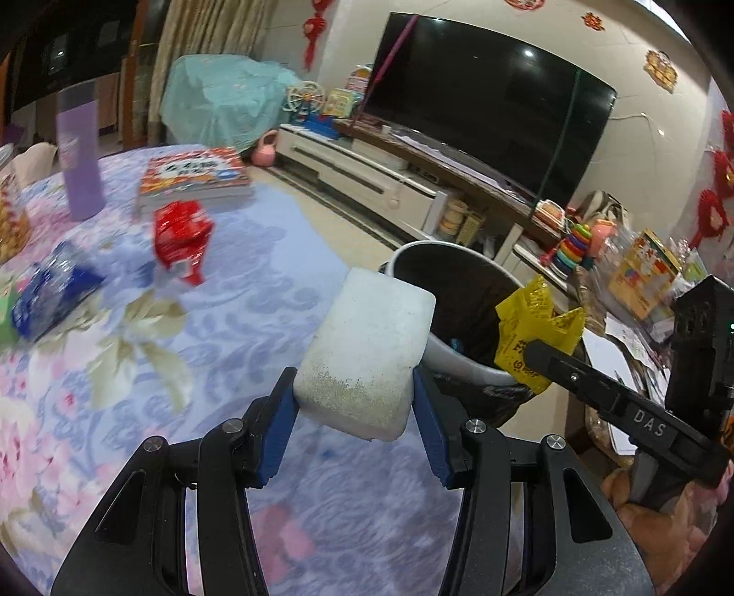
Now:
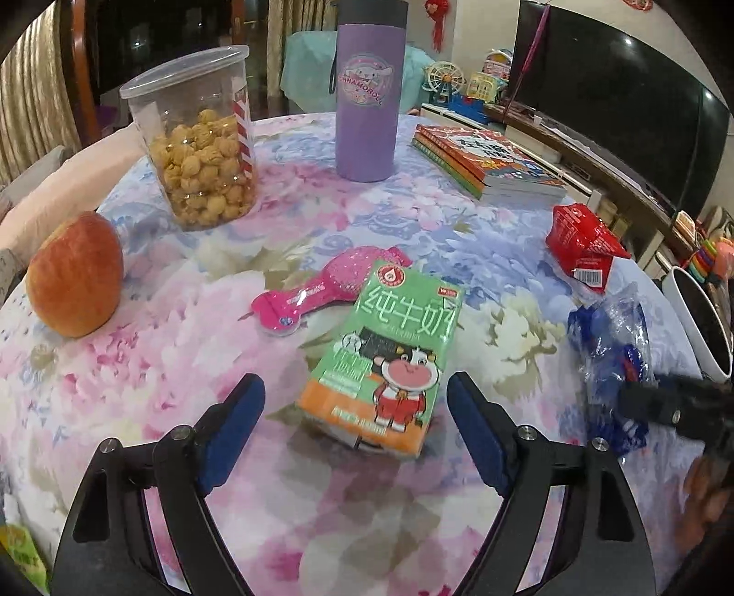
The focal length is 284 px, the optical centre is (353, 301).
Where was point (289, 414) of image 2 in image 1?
out of view
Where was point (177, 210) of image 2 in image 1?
out of view
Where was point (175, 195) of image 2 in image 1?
out of view
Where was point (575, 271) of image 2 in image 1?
[168, 265]
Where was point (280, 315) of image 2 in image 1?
out of view
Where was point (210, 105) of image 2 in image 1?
out of view
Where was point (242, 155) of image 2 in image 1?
[11, 218]
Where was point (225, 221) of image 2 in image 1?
[8, 260]
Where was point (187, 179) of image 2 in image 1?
out of view
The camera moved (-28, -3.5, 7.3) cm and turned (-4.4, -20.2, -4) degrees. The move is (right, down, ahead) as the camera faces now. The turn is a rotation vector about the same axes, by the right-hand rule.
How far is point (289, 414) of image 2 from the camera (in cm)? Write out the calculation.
In image 1: out of view, so can't triangulate
Estimated depth ≈ 12.2 cm
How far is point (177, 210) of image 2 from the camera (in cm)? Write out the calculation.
In image 1: out of view, so can't triangulate
Estimated depth ≈ 20.3 cm
